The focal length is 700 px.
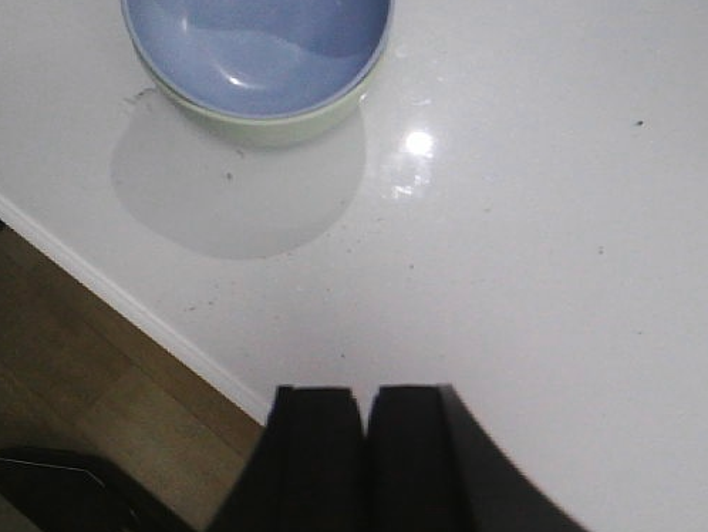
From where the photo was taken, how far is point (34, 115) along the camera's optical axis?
1.301 feet

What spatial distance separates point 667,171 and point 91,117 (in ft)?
1.090

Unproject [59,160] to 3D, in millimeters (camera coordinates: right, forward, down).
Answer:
(-163, 387, -59)

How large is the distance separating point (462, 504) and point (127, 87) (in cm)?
37.7

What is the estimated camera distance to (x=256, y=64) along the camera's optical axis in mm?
400

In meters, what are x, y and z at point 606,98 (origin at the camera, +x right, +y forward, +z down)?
(0.153, 0.425, -0.101)

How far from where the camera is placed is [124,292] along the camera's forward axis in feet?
1.184

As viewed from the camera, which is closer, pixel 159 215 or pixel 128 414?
pixel 159 215

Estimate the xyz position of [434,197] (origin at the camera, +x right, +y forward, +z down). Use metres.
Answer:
(0.045, 0.392, -0.039)

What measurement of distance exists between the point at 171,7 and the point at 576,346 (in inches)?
11.13

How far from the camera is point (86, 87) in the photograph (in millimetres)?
406

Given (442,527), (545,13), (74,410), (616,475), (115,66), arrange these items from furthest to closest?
(74,410) → (545,13) → (115,66) → (616,475) → (442,527)

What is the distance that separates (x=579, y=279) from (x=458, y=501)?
310 mm

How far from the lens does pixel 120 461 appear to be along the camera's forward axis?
1.032 m

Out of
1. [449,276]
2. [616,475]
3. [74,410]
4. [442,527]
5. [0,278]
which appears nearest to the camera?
[442,527]

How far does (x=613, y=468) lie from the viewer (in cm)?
34.3

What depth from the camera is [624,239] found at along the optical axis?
0.389 metres

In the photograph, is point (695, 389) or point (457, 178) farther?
point (457, 178)

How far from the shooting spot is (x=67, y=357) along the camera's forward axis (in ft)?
3.560

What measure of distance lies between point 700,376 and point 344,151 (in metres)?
0.222

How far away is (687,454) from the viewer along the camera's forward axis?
1.139 feet

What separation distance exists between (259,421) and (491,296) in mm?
136

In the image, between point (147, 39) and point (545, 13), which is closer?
point (147, 39)
